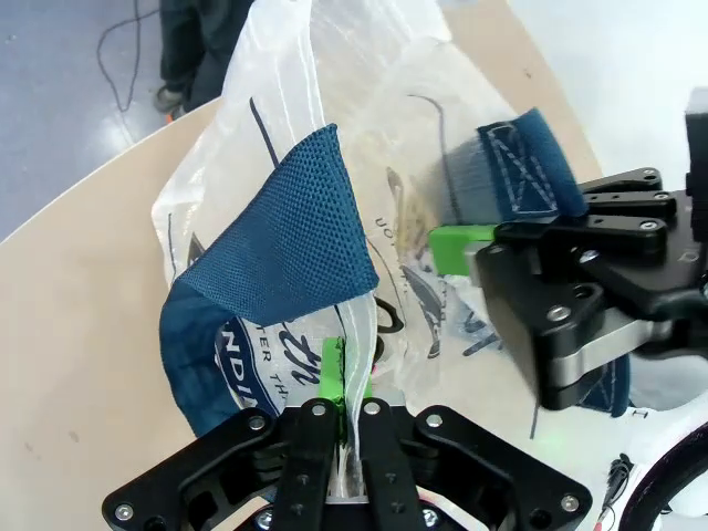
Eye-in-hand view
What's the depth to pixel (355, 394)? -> 11.9 cm
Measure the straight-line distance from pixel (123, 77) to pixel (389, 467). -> 142.6 cm
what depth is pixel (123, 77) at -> 102.6 cm
